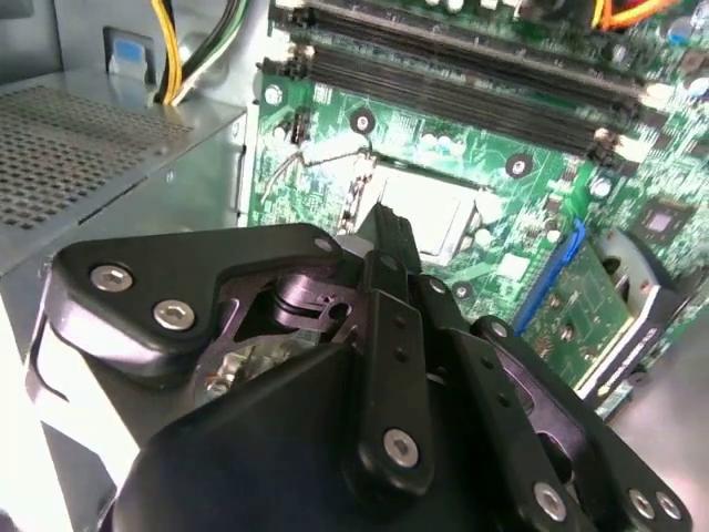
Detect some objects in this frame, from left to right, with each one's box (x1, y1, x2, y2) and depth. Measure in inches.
perforated metal drive cage: [0, 86, 192, 231], 5.8 in
yellow cable: [151, 0, 182, 103], 7.0 in
black cable: [182, 0, 246, 80], 7.3 in
green computer motherboard: [245, 0, 709, 415], 8.0 in
black memory slot: [271, 0, 640, 115], 6.9 in
black memory slot: [308, 48, 599, 156], 7.4 in
blue expansion slot: [512, 217, 586, 336], 8.1 in
green expansion card: [524, 245, 633, 383], 7.2 in

